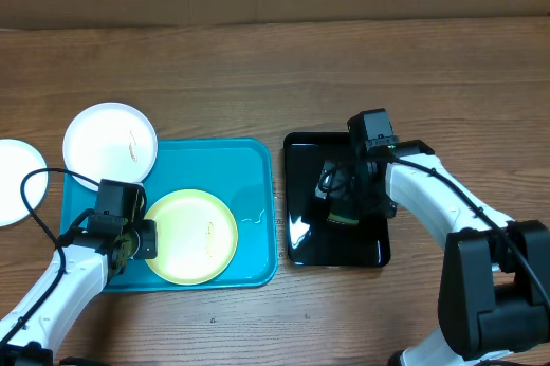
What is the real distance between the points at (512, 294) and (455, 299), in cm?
5.4
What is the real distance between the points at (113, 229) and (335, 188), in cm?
38.4
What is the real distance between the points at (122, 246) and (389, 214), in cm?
47.1
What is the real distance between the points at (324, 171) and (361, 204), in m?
0.086
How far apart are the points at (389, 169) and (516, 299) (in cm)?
21.9
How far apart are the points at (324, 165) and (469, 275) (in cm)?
42.3
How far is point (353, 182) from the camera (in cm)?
78.6
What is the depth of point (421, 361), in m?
0.629
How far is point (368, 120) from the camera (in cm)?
72.1
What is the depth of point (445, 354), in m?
0.556
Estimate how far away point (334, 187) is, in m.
0.827
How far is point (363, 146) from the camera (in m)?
0.738
